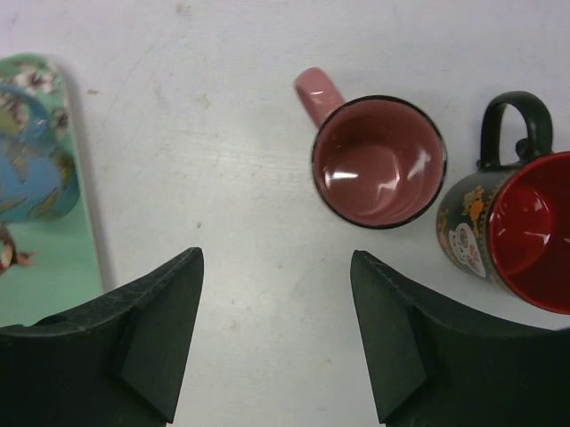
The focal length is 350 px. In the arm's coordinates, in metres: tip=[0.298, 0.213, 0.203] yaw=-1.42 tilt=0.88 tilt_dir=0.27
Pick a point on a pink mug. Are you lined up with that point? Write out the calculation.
Pink mug: pixel (378, 149)
Going straight down, the gripper lands at: (305, 231)
Offset right in the image ≈ 0.068 m
Offset up in the image ≈ 0.079 m
Image right, in the arm's axes = (cos(yaw), sin(yaw)) = (cos(-1.42), sin(-1.42)) = (0.150, -0.989)
Image up, in the arm's axes = (-sin(yaw), cos(yaw)) = (0.989, 0.150)
Move = offset right × image right + offset up × image up = 0.068 × (0.150, -0.989) + 0.079 × (0.989, 0.150) = (0.088, -0.055) m
Target = tip + move = (0.298, 0.213) + (0.088, -0.055) = (0.386, 0.158) m
Distance to move = √(0.088² + (-0.055)²) = 0.104 m
Lined up (within 0.02 m)? 0.104 ≥ 0.02, so no
